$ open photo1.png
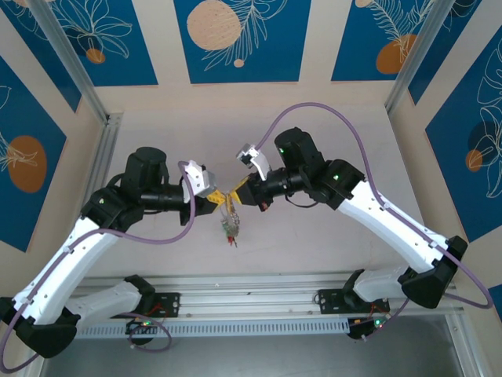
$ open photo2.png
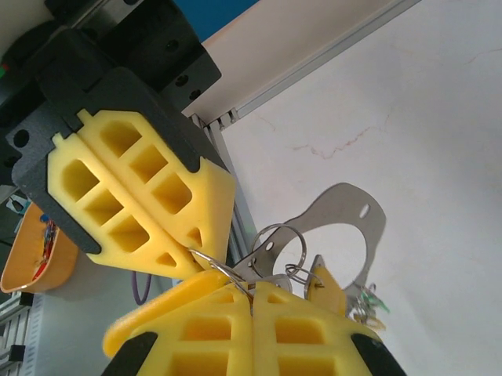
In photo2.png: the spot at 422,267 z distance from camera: 361 millimetres
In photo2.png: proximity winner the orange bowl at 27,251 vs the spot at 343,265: the spot at 343,265
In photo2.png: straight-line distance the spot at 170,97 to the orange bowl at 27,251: 779 millimetres
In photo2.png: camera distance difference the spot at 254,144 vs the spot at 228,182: 477 millimetres
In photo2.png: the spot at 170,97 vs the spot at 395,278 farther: the spot at 395,278
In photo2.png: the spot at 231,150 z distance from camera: 612 millimetres
